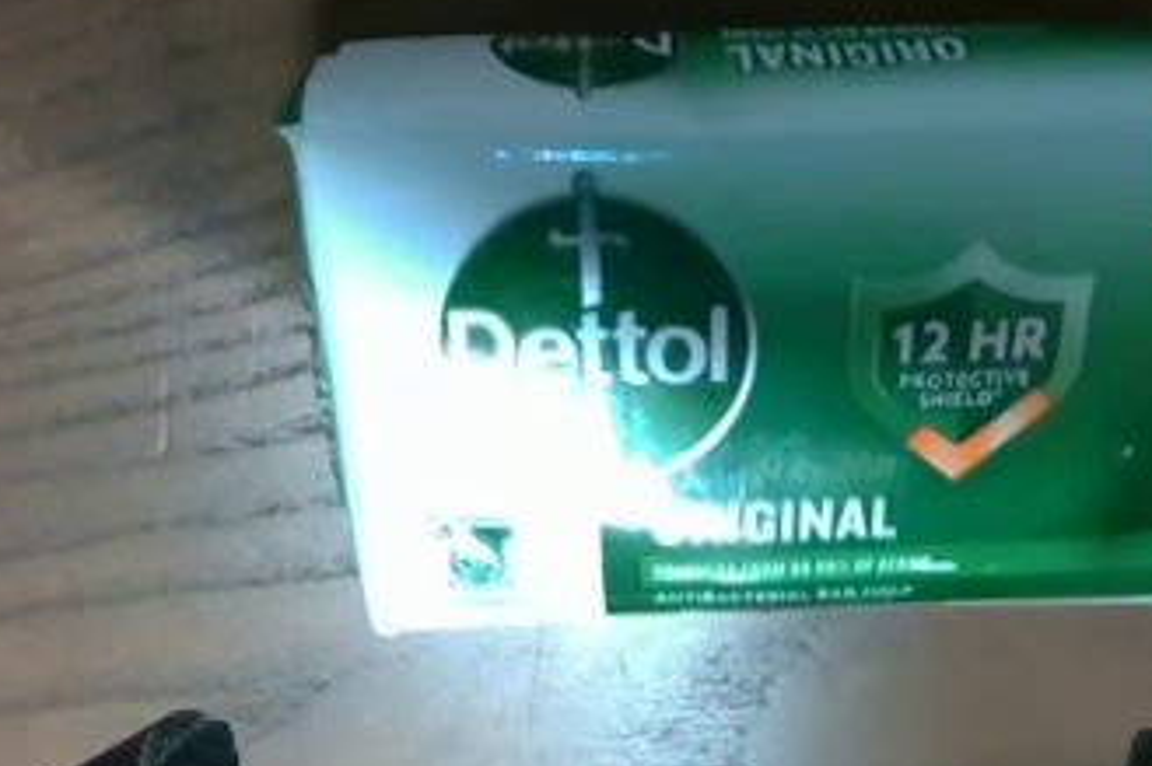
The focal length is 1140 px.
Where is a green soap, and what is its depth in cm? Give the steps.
Position in the image: (796, 320)
Endpoints: (793, 30), (816, 606)
Apparent span = √((816 - 793)² + (606 - 30)²) = 576 px
True span ≈ 5.5 cm
Depth = focal length × true span / apparent span = 1140 × 5.5 / 576 = 10.9 cm
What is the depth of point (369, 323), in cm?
10.0
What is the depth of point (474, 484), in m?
0.107
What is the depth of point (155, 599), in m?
0.143
